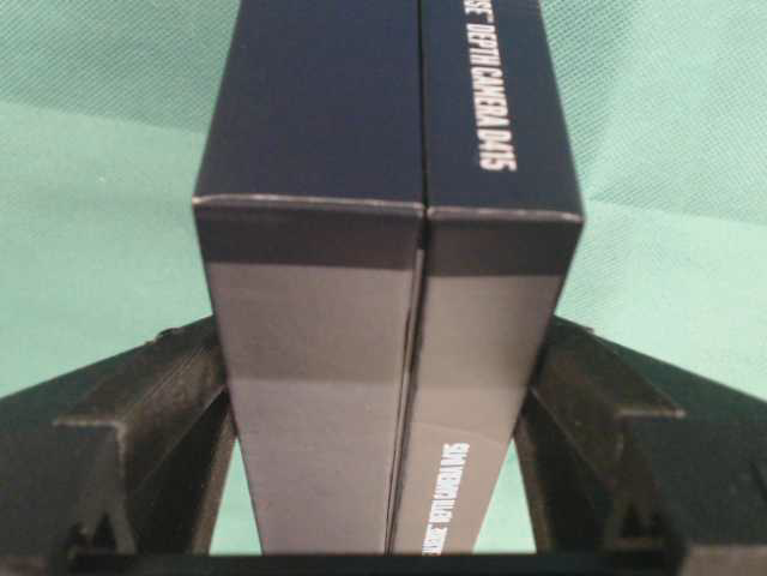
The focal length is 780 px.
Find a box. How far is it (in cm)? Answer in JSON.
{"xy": [309, 203], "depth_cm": 8.9}
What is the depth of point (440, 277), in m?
0.10
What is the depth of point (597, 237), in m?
0.24
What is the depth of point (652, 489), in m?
0.09
